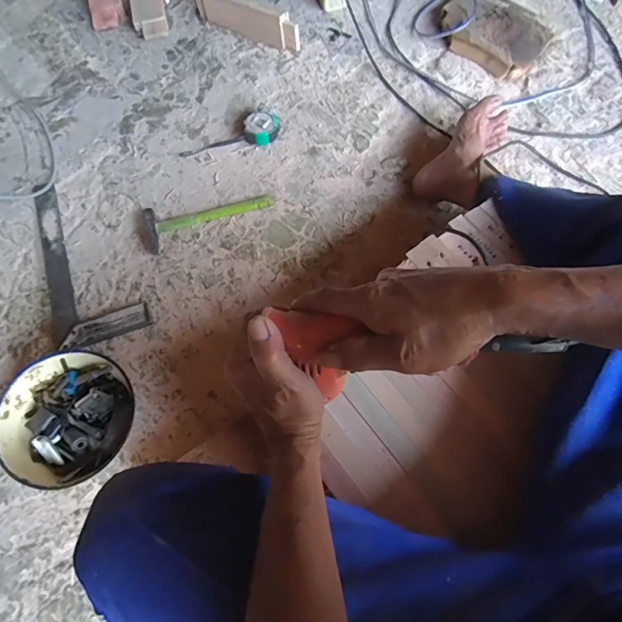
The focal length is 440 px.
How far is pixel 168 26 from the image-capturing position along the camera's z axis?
101.2 cm

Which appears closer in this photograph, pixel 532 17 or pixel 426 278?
pixel 426 278

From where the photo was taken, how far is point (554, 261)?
0.58 meters

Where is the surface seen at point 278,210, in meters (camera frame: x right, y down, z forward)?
(-0.060, -0.185, 0.808)

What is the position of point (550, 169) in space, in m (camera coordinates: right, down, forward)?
(0.458, -0.271, 0.835)

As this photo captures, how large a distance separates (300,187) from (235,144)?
168mm

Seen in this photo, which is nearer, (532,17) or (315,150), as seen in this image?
(315,150)

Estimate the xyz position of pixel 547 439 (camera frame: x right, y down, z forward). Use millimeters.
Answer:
(284, 154, 525)

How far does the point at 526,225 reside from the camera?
0.62m

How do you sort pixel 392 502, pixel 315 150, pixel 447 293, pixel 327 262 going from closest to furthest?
1. pixel 447 293
2. pixel 392 502
3. pixel 327 262
4. pixel 315 150

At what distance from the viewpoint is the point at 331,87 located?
928 millimetres

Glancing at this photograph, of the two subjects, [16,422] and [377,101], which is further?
[377,101]

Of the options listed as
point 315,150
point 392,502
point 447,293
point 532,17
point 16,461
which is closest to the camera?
point 447,293

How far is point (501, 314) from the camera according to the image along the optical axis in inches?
10.41

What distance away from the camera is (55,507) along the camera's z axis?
0.64m

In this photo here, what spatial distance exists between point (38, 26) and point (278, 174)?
728 mm

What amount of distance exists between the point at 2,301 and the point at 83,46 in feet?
2.07

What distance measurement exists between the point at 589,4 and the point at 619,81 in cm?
22.1

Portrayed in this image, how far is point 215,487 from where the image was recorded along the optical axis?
382 mm

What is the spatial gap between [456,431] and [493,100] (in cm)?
61.1

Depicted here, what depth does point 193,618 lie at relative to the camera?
0.32m

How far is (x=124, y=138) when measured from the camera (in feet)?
2.90

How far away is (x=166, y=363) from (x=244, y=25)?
77.1 centimetres
